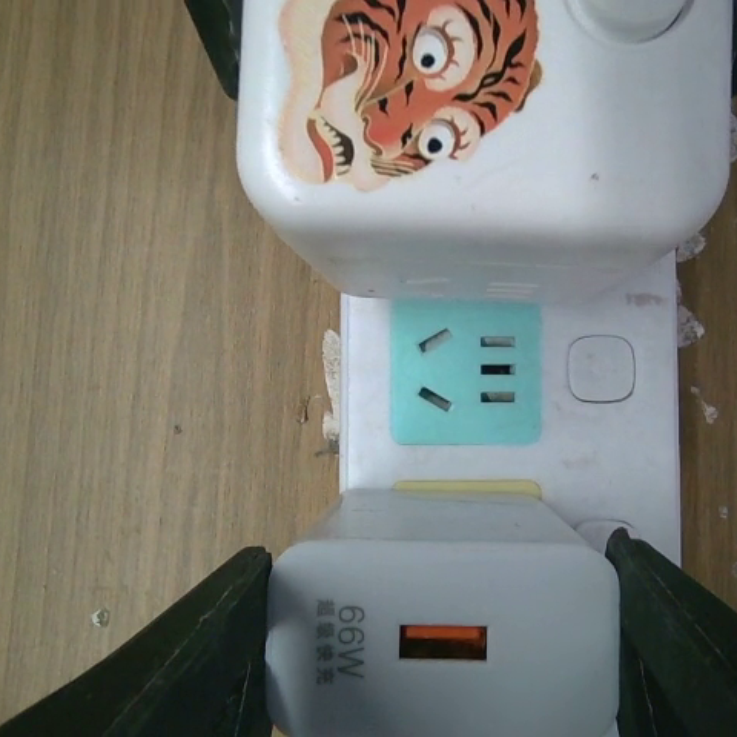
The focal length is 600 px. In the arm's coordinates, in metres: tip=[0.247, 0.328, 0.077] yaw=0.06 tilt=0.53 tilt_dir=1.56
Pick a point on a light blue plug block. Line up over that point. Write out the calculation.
Light blue plug block: pixel (465, 383)
Spot straight below the gripper: (443, 577)
Offset right in the picture: about 0.007 m
Offset up in the picture: about 0.033 m
Picture right, in the arm's axes = (cos(yaw), sin(yaw)) = (cos(0.06), sin(0.06)) = (0.998, 0.060)
Picture up, in the arm's axes = (-sin(yaw), cos(yaw)) = (-0.060, 0.998)
Move = offset right * picture right + offset up * picture up = 0.007 * (0.998, 0.060) + 0.033 * (-0.060, 0.998) = (0.005, 0.033) m
Goal = tip + move = (0.247, 0.328) + (0.005, 0.033) = (0.252, 0.361) m
Length of the move = sqrt(0.005^2 + 0.033^2) = 0.033 m
Lined up to begin with (within 0.02 m)? 0.033 >= 0.02, so no
